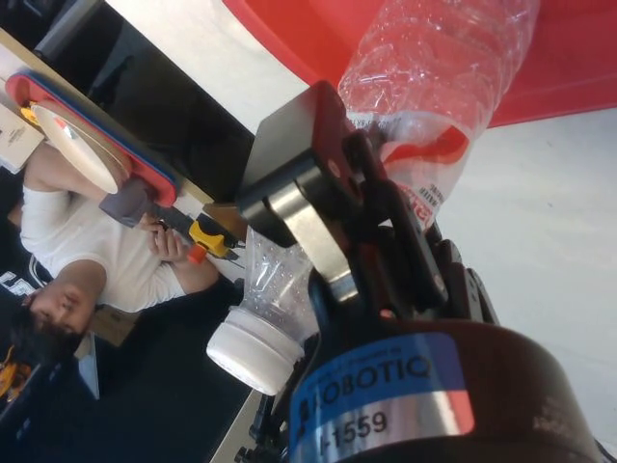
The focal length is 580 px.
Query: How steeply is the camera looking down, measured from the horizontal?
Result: 17°.
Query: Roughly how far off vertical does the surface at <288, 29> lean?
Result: 29°.
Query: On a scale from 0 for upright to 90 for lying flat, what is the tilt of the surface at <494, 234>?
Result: 90°.
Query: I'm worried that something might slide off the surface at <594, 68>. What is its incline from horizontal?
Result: 16°.
